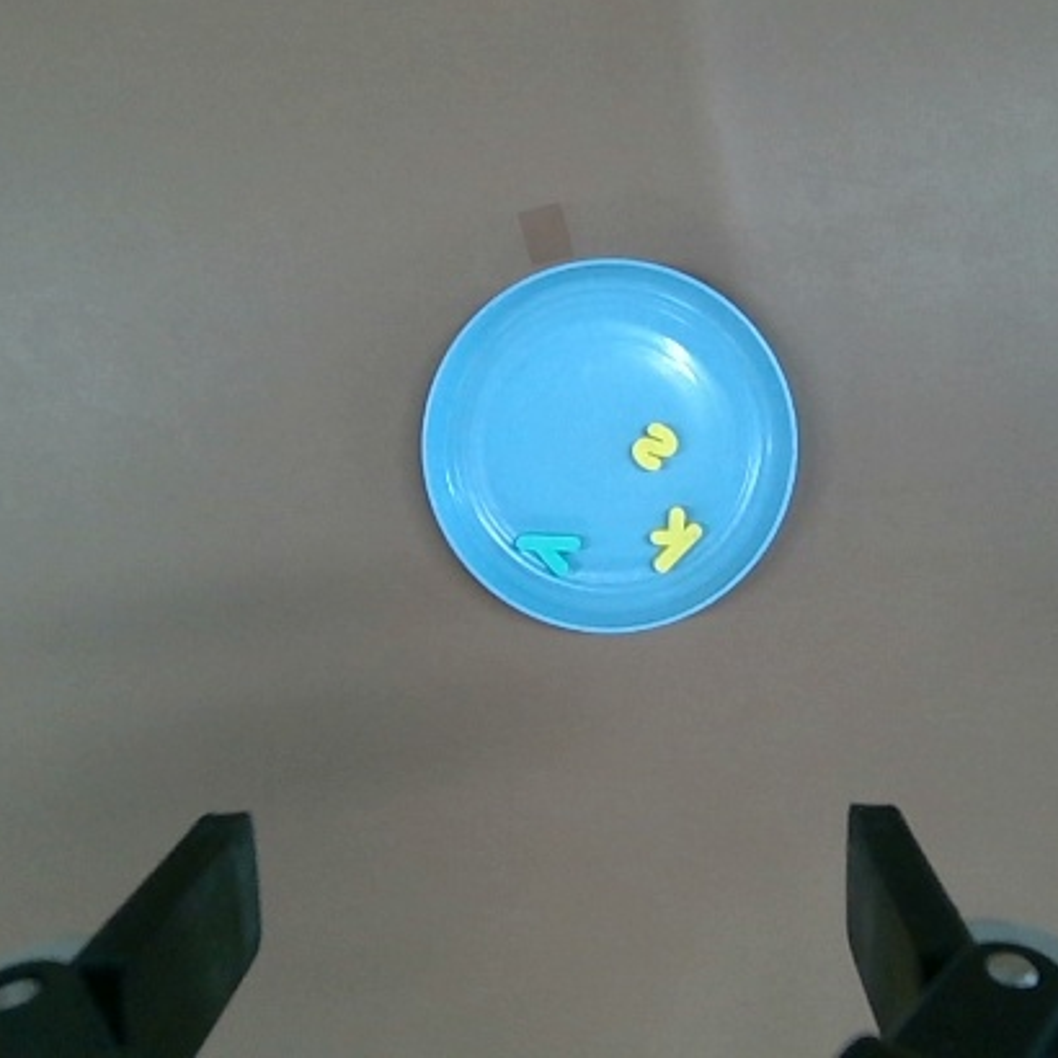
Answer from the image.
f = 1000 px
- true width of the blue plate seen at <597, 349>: 0.20 m
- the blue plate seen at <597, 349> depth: 0.54 m
